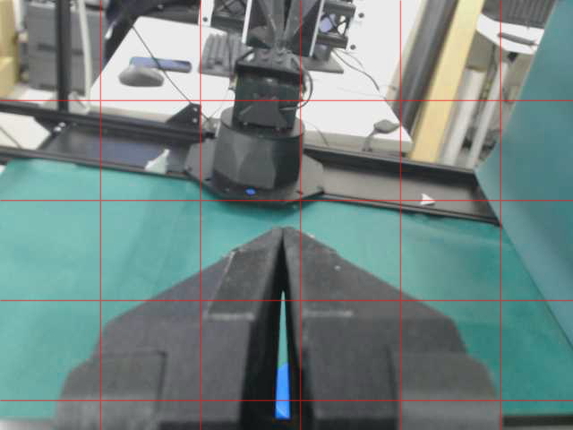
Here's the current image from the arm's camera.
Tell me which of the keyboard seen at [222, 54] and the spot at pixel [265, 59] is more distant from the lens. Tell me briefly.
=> Probably the keyboard seen at [222, 54].
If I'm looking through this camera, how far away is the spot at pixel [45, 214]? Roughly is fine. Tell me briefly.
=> Around 65 cm.
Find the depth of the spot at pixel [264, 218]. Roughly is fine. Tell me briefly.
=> Looks like 71 cm.
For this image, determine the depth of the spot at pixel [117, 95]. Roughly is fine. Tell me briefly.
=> The depth is 103 cm.
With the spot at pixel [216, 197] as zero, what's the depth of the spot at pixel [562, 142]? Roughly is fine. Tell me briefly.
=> I'd say -12 cm.
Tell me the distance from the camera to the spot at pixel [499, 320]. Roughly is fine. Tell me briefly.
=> It's about 59 cm away.
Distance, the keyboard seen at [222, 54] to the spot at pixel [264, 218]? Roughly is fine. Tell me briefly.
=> Around 75 cm.
